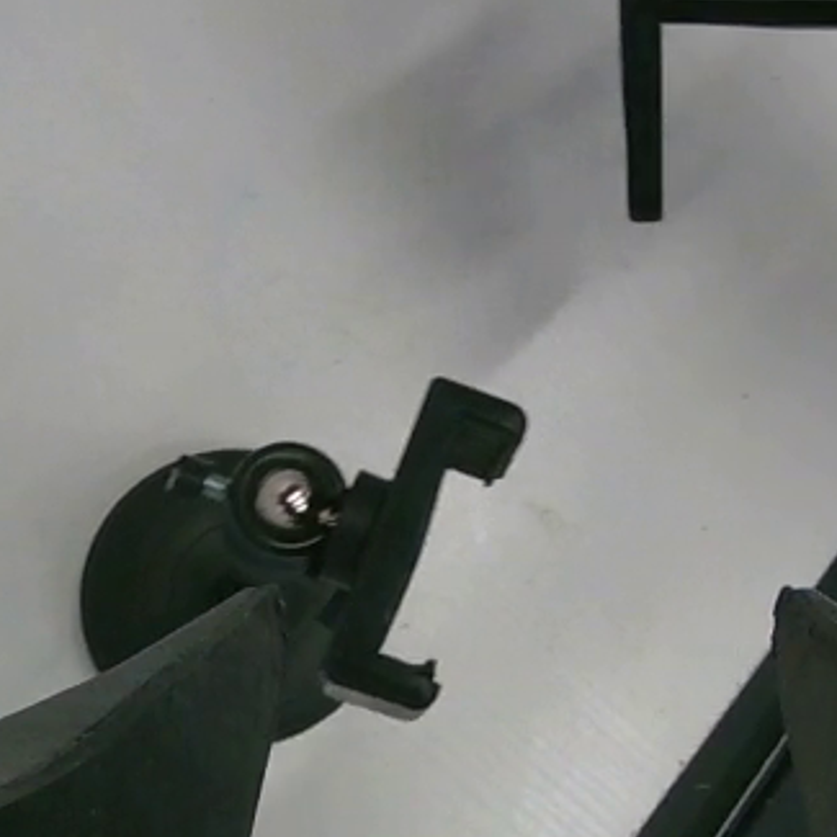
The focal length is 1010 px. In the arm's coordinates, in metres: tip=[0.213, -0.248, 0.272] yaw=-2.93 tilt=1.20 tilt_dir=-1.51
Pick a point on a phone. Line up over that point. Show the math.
Phone: at (642, 42)
Going straight down, the gripper lands at: (417, 664)
Offset right in the picture ≈ 0.076 m
Offset up in the picture ≈ 0.207 m
Picture right, in the arm's axes = (cos(yaw), sin(yaw)) = (cos(-2.93), sin(-2.93)) = (-0.978, -0.210)
Picture up, in the arm's axes = (-sin(yaw), cos(yaw)) = (0.210, -0.978)
Move = offset right × picture right + offset up × picture up = 0.076 × (-0.978, -0.210) + 0.207 × (0.210, -0.978) = (-0.031, -0.218) m
Goal = tip + move = (0.213, -0.248) + (-0.031, -0.218) = (0.182, -0.466) m
Distance to move = √((-0.031)² + (-0.218)²) = 0.220 m
Lined up before moving (within 0.02 m)? 0.220 ≥ 0.02, so no
